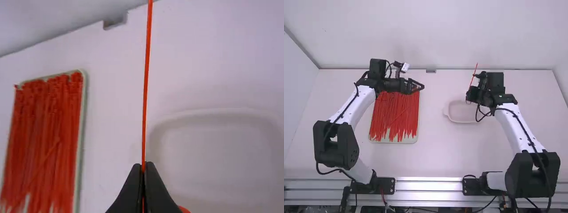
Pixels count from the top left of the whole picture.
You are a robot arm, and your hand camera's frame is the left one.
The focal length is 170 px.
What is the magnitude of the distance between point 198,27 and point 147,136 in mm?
220

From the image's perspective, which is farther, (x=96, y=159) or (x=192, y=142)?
(x=96, y=159)

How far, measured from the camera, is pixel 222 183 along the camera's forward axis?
0.250 m

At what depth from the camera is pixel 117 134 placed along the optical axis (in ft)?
1.126

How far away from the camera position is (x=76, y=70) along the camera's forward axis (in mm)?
414

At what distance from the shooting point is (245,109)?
25.6 centimetres

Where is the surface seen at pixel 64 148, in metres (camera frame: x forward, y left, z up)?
(0.383, 0.173, -0.088)

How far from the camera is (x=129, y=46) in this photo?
1.221 ft

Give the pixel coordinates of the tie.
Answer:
(145,88)

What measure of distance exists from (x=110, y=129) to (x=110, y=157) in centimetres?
5.5

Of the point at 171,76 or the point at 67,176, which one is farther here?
the point at 67,176

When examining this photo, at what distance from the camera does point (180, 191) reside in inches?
10.69

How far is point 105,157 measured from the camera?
345mm

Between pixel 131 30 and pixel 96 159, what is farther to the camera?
pixel 131 30

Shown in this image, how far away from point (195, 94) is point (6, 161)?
1.687 ft

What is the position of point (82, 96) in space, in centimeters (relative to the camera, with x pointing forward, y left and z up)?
(38.7, 13.4, 2.7)

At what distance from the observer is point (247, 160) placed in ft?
0.794

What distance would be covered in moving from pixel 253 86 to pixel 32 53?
58.2cm
